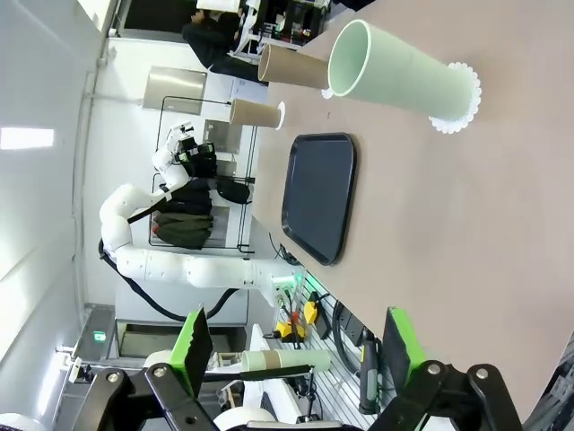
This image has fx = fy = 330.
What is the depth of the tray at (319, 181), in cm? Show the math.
Real size ≈ 26.5 cm
Edges: (309, 253), (326, 134)
Size in the image = √((326 - 309)² + (253 - 134)²) = 120 px
Distance from the camera = focal length · real size / size in the image = 330 · 26.5 / 120 = 72.9 cm
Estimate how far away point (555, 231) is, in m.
0.227
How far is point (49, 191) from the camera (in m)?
2.915
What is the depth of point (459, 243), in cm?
34.6
